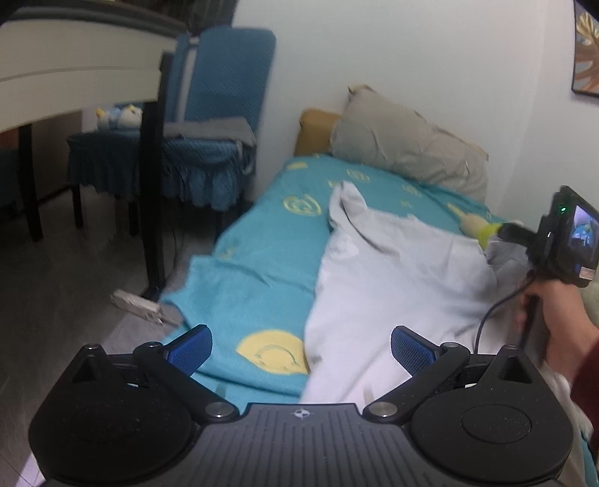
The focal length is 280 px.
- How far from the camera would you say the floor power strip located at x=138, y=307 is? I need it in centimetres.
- 66.7 centimetres
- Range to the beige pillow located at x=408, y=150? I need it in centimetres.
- 92.3 centimetres
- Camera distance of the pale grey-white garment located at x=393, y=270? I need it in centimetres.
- 35.2 centimetres
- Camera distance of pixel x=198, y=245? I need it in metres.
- 1.019 metres
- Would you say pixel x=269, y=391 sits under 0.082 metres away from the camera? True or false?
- false
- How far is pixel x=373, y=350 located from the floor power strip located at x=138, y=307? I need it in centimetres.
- 67.7 centimetres
